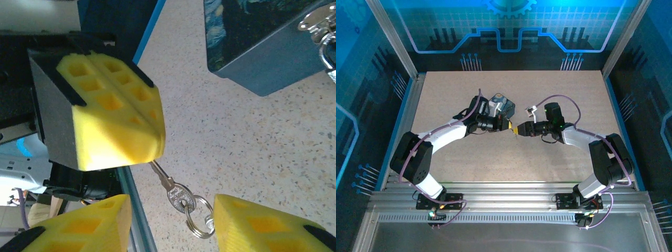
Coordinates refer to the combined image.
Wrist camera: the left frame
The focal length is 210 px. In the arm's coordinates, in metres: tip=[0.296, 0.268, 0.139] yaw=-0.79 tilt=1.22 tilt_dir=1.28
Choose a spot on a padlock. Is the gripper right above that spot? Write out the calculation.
Padlock: pixel (316, 22)
Spot straight below the gripper: (303, 218)
Gap right in the picture ≈ 0.070 m
Gap up in the picture ≈ 0.107 m
Picture right, in the arm's axes = (cos(yaw), sin(yaw)) = (cos(-0.79), sin(-0.79)) = (0.704, -0.710)
Picture up, in the arm's axes = (-sin(yaw), cos(yaw)) = (0.710, 0.704)
Move = gap right * picture right + gap up * picture up = 0.070 * (0.704, -0.710) + 0.107 * (0.710, 0.704) = (0.125, 0.026) m
Goal = tip + move = (0.296, 0.268) + (0.125, 0.026) = (0.421, 0.294) m
Distance to move = sqrt(0.125^2 + 0.026^2) = 0.128 m
Lined up (within 0.02 m)? 0.128 >= 0.02, so no
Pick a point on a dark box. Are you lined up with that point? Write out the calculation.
Dark box: pixel (252, 47)
Spot straight below the gripper: (303, 218)
Gap right in the picture ≈ 0.032 m, ignoring height (the point only appears left of the landing spot because of the viewpoint)
Gap up in the picture ≈ 0.112 m
Picture right, in the arm's axes = (cos(yaw), sin(yaw)) = (cos(-0.79), sin(-0.79)) = (0.704, -0.710)
Picture up, in the arm's axes = (-sin(yaw), cos(yaw)) = (0.710, 0.704)
Move = gap right * picture right + gap up * picture up = 0.032 * (0.704, -0.710) + 0.112 * (0.710, 0.704) = (0.102, 0.056) m
Goal = tip + move = (0.296, 0.268) + (0.102, 0.056) = (0.398, 0.324) m
Distance to move = sqrt(0.102^2 + 0.056^2) = 0.116 m
Lined up (within 0.02 m)? 0.116 >= 0.02, so no
